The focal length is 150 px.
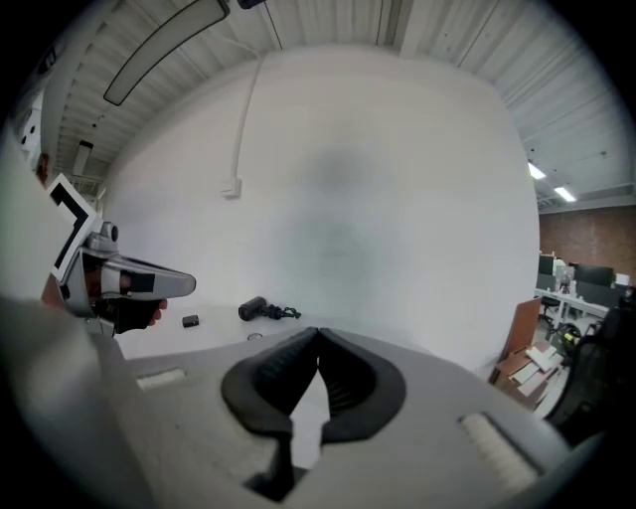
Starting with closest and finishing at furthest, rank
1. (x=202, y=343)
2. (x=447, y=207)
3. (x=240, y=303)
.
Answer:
(x=202, y=343) < (x=447, y=207) < (x=240, y=303)

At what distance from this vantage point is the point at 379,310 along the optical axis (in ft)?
1.96

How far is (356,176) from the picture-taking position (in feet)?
1.90

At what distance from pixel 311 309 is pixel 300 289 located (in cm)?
10.0

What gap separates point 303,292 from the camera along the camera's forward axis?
2.076ft

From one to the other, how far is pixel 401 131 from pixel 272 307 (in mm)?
991

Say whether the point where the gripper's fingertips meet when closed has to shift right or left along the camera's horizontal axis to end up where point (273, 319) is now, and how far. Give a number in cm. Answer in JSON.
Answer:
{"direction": "left", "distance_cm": 18.6}

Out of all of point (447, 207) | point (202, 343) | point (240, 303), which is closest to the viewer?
point (202, 343)

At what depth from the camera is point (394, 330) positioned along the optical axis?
1.941 feet

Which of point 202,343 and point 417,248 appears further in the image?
point 417,248

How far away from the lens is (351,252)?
60.0 cm

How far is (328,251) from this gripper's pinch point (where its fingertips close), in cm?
51.1

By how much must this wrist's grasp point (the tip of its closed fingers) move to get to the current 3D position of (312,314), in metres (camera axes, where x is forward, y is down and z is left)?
(0.526, 0.206, 0.028)

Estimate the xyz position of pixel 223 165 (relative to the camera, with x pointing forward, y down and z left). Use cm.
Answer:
(64.0, -47.7, 51.5)

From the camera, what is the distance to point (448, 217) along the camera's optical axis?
0.54m

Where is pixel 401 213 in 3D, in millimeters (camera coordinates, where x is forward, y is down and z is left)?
(567, -177, -338)

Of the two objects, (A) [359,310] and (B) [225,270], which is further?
(B) [225,270]

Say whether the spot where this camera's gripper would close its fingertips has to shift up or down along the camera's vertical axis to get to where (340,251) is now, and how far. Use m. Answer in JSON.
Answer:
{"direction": "up", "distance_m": 0.072}

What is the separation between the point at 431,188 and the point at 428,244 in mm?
251

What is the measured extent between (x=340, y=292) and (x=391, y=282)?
21.7 cm

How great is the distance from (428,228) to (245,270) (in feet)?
2.76

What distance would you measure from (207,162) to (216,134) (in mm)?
190

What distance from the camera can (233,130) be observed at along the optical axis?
2.043 feet

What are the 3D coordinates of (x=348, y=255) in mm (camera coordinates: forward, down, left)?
(603, 1, -113)

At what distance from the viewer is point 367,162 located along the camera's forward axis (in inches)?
22.40

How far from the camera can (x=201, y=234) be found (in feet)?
2.23

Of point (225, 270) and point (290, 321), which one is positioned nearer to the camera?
point (290, 321)
